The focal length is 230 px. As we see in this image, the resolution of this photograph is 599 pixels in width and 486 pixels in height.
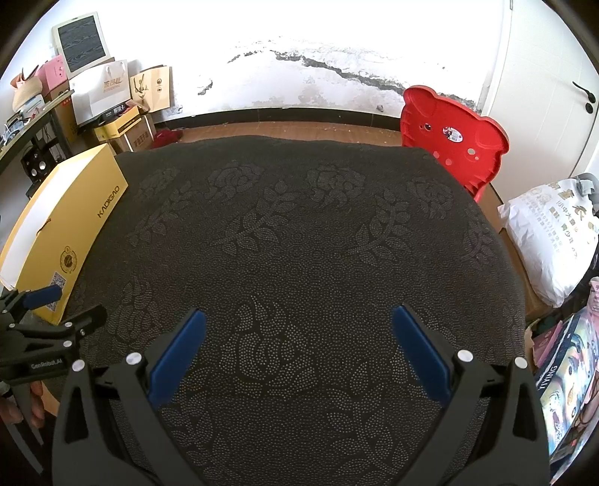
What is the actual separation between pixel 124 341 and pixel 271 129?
146.3 cm

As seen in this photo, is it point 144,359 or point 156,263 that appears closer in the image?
point 144,359

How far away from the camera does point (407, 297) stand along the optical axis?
22.9 centimetres

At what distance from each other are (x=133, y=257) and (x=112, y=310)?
0.08 meters

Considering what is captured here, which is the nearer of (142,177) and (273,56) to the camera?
(142,177)

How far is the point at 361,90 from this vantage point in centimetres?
121.8

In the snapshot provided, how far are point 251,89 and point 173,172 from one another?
4.203ft

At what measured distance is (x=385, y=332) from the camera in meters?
0.21

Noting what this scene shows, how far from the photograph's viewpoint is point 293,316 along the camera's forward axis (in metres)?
0.22

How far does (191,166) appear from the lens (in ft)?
1.24

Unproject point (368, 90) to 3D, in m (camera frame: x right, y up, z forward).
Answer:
(0.445, 1.014, 1.212)

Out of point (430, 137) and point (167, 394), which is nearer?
point (167, 394)

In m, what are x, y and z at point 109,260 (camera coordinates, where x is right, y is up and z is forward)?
(-0.286, -0.024, 0.255)

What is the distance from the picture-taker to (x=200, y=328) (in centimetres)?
10.0

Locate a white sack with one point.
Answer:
(550, 232)

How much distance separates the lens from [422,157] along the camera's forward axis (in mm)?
408

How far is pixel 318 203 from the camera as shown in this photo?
12.35 inches

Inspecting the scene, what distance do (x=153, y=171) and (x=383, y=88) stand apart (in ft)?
4.78

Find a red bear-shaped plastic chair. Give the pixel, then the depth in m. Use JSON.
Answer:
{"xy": [453, 146], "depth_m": 0.483}
